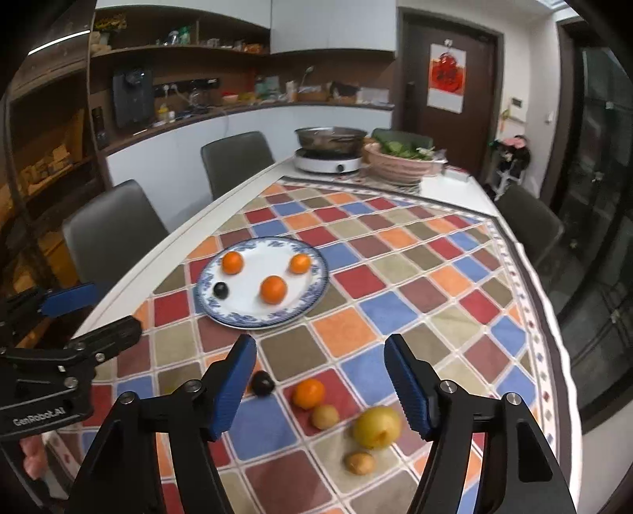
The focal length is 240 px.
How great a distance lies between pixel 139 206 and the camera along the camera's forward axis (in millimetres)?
678

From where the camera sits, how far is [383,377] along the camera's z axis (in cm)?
26.3

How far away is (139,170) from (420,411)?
1.13m

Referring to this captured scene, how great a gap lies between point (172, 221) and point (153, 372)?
0.98 metres

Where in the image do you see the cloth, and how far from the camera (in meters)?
(396, 237), 0.490 meters

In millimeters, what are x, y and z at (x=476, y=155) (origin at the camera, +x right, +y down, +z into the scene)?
(1496, -1124, 1786)

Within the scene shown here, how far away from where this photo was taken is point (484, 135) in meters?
1.63

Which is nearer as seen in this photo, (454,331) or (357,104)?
(454,331)

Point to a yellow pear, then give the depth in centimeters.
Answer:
(377,427), 18.1 centimeters

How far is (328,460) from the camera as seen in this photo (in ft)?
0.62

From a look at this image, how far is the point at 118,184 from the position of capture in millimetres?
662

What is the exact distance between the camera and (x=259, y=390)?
233 millimetres

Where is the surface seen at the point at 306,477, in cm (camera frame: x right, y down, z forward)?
(-1.4, 19.9, 17.4)

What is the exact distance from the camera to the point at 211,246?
1.519 ft

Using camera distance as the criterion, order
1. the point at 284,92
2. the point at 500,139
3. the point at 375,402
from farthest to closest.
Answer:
the point at 284,92, the point at 500,139, the point at 375,402

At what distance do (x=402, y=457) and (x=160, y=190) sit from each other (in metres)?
1.20

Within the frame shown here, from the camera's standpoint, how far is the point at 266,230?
50.9 cm

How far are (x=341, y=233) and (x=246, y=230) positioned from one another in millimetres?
205

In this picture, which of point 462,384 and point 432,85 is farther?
point 432,85
